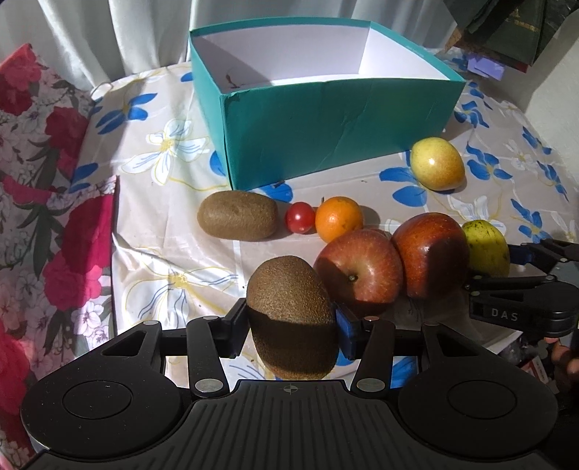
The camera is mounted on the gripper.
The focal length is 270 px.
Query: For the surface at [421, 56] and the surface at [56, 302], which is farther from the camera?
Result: the surface at [421, 56]
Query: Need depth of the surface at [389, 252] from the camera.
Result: 7 inches
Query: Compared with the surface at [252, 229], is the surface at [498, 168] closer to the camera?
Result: no
